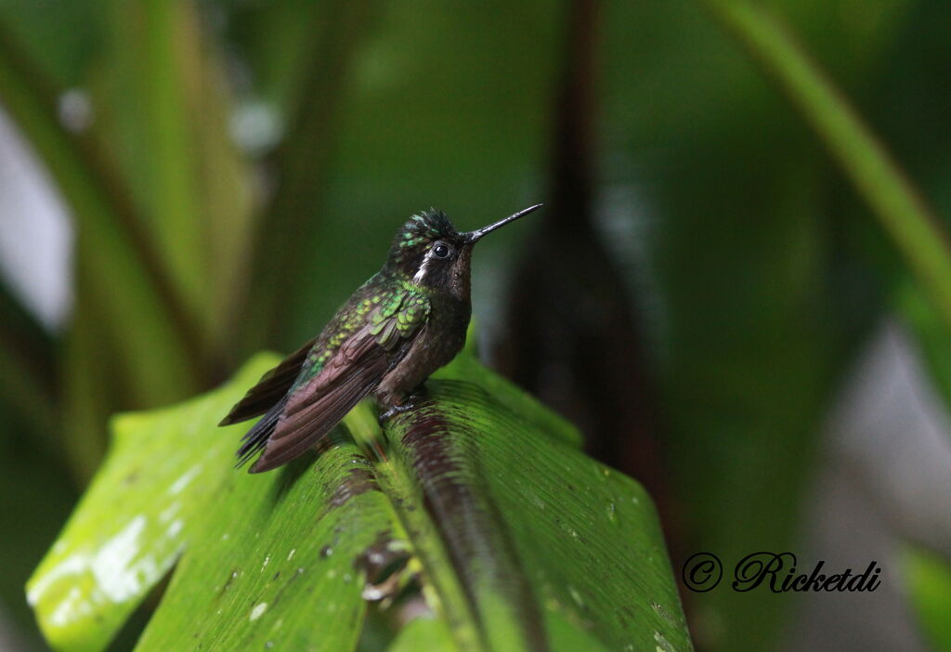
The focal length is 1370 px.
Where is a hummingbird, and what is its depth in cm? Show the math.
Position in the image: (370, 343)
Opposite edges: (239, 465), (539, 206)
Size in the image = sqrt((539 - 239)^2 + (465 - 206)^2) = 396 px
Physical size: about 9.8 cm
Depth = focal length * physical size / size in the image = 1370 * 9.8 / 396 = 33.9 cm
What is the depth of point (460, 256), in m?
0.35
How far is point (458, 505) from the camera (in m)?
0.27
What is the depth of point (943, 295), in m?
0.41
